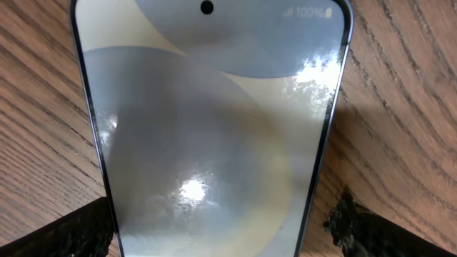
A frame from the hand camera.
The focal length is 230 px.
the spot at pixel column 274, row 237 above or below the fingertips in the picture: Below.
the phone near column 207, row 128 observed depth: 7.1 cm.
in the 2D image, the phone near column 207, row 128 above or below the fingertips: Above.
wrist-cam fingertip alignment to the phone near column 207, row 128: Left by 0.6 cm; up by 4.1 cm.
